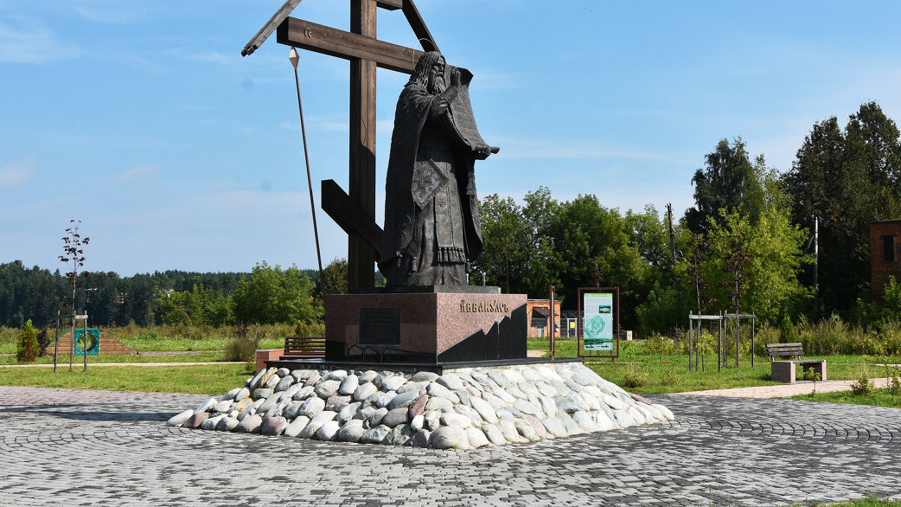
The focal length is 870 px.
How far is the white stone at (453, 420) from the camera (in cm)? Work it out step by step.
Edge pixels: (440, 418), (470, 424)
True span ≈ 33.3 cm
Span in pixels = √((470 - 440)² + (424 - 418)²) = 31 px
Distance = focal length · true span / span in pixels = 870 · 33.3 / 31 = 934.5 cm
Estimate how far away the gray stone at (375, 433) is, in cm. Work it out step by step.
Edge pixels: (361, 442), (391, 429)
True span ≈ 35.2 cm
Span in pixels = √((391 - 361)² + (442 - 429)²) = 33 px
Distance = focal length · true span / span in pixels = 870 · 35.2 / 33 = 928.0 cm
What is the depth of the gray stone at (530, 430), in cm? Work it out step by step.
Edge pixels: (515, 418), (540, 440)
True span ≈ 36.8 cm
Span in pixels = √((540 - 515)² + (440 - 418)²) = 33 px
Distance = focal length · true span / span in pixels = 870 · 36.8 / 33 = 970.2 cm
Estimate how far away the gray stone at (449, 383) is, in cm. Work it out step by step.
Edge pixels: (441, 375), (463, 388)
True span ≈ 29.2 cm
Span in pixels = √((463 - 441)² + (388 - 375)²) = 26 px
Distance = focal length · true span / span in pixels = 870 · 29.2 / 26 = 977.1 cm
